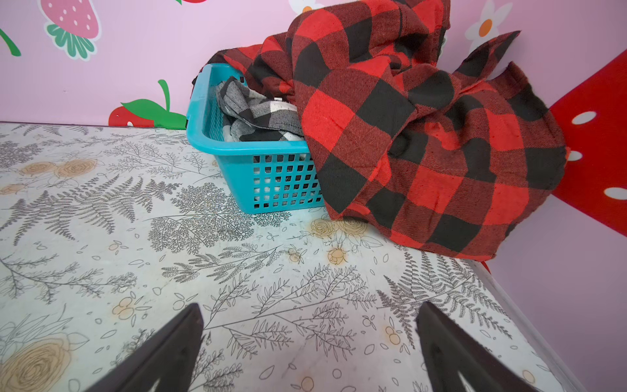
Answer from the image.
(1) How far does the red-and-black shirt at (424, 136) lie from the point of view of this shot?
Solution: 20.5 cm
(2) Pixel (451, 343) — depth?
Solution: 7.2 cm
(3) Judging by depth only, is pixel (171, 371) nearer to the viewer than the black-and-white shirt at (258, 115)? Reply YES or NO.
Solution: YES
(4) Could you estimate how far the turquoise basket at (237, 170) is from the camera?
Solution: 19.9 cm
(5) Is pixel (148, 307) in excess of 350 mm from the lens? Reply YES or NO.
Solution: NO
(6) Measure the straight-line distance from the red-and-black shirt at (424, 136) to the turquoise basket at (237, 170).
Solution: 17.4 cm
